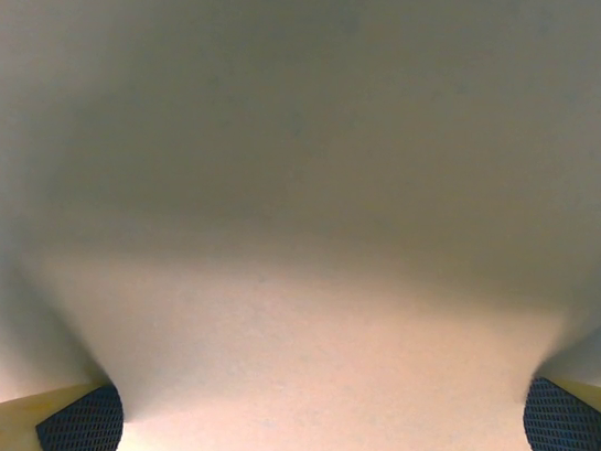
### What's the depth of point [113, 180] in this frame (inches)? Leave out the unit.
3

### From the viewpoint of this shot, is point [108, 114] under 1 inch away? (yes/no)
No

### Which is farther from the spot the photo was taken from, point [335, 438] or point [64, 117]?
point [335, 438]

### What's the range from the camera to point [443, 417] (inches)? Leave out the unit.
4

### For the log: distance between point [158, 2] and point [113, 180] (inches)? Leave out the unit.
1

